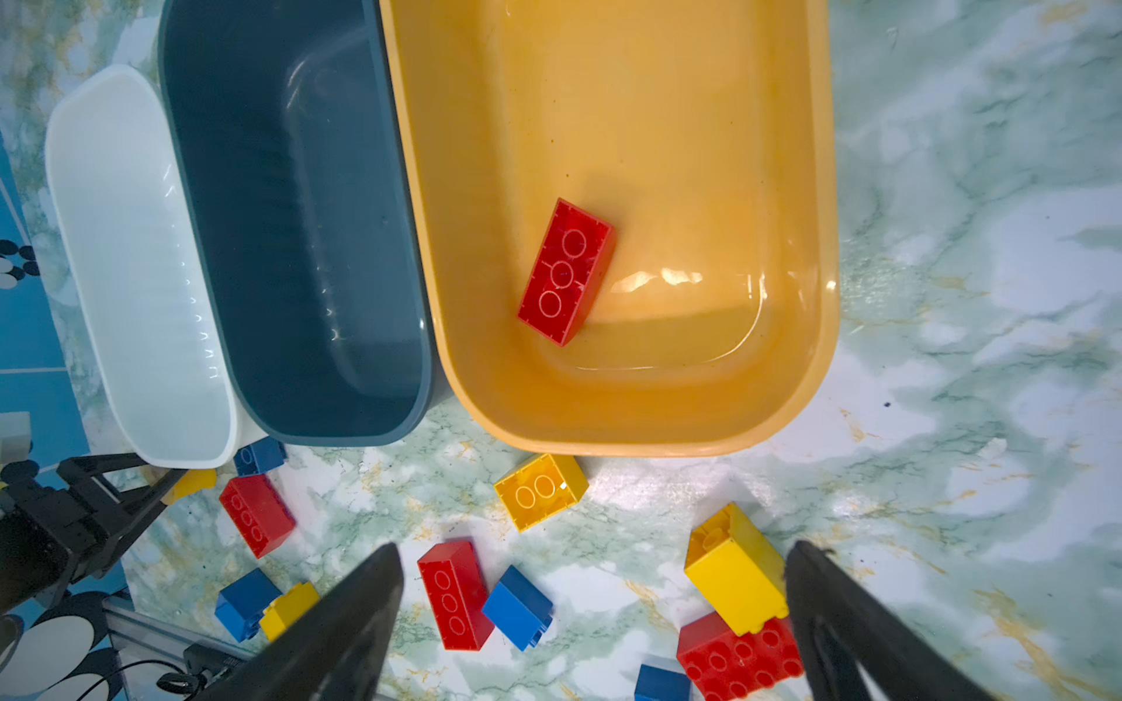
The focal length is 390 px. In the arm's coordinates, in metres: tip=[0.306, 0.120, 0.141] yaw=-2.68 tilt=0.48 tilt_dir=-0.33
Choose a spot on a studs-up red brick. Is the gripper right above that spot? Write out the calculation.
Studs-up red brick: at (730, 665)
Going straight down, the gripper lands at: (642, 455)
Gap right in the picture ≈ 0.033 m
Gap up in the picture ≈ 0.003 m
Picture right, in the arm's axes = (cos(yaw), sin(yaw)) = (cos(-2.68), sin(-2.68)) = (-0.895, -0.445)
Picture up, in the arm's axes = (-sin(yaw), cos(yaw)) = (0.445, -0.895)
Move = gap right × picture right + gap up × picture up = 0.033 × (-0.895, -0.445) + 0.003 × (0.445, -0.895) = (-0.028, -0.017) m
New position = tip + move = (0.306, 0.120) + (-0.028, -0.017) = (0.278, 0.103) m
Length of the move = √((-0.028)² + (-0.017)²) = 0.033 m
Lined up (within 0.02 m)? 0.033 ≥ 0.02, so no
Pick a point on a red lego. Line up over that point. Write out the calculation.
Red lego: at (574, 256)
Going straight down, the gripper lands at: (642, 455)
Gap right in the picture ≈ -0.043 m
Gap up in the picture ≈ 0.076 m
Picture right, in the arm's axes = (cos(yaw), sin(yaw)) = (cos(-2.68), sin(-2.68)) = (-0.895, -0.445)
Picture up, in the arm's axes = (-sin(yaw), cos(yaw)) = (0.445, -0.895)
Move = gap right × picture right + gap up × picture up = -0.043 × (-0.895, -0.445) + 0.076 × (0.445, -0.895) = (0.072, -0.049) m
New position = tip + move = (0.306, 0.120) + (0.072, -0.049) = (0.378, 0.071) m
Length of the move = √(0.072² + (-0.049)²) = 0.087 m
Lined up already (within 0.02 m)? 0.087 ≥ 0.02, so no
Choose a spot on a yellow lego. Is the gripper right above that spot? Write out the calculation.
Yellow lego: at (734, 565)
Going straight down, the gripper lands at: (642, 455)
Gap right in the picture ≈ 0.037 m
Gap up in the picture ≈ -0.061 m
Picture right, in the arm's axes = (cos(yaw), sin(yaw)) = (cos(-2.68), sin(-2.68)) = (-0.895, -0.445)
Picture up, in the arm's axes = (-sin(yaw), cos(yaw)) = (0.445, -0.895)
Move = gap right × picture right + gap up × picture up = 0.037 × (-0.895, -0.445) + (-0.061) × (0.445, -0.895) = (-0.060, 0.038) m
New position = tip + move = (0.306, 0.120) + (-0.060, 0.038) = (0.246, 0.158) m
Length of the move = √((-0.060)² + 0.038²) = 0.071 m
Lined up (within 0.02 m)? 0.071 ≥ 0.02, so no
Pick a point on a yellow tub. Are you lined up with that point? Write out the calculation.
Yellow tub: at (652, 110)
Going straight down, the gripper lands at: (642, 455)
Gap right in the picture ≈ -0.010 m (as if seen from straight overhead; perspective puts the point's pixel right of the landing spot)
Gap up in the picture ≈ 0.144 m
Picture right, in the arm's axes = (cos(yaw), sin(yaw)) = (cos(-2.68), sin(-2.68)) = (-0.895, -0.445)
Picture up, in the arm's axes = (-sin(yaw), cos(yaw)) = (0.445, -0.895)
Move = gap right × picture right + gap up × picture up = -0.010 × (-0.895, -0.445) + 0.144 × (0.445, -0.895) = (0.073, -0.124) m
New position = tip + move = (0.306, 0.120) + (0.073, -0.124) = (0.379, -0.004) m
Length of the move = √(0.073² + (-0.124)²) = 0.144 m
Lined up (within 0.02 m)? 0.144 ≥ 0.02, so no
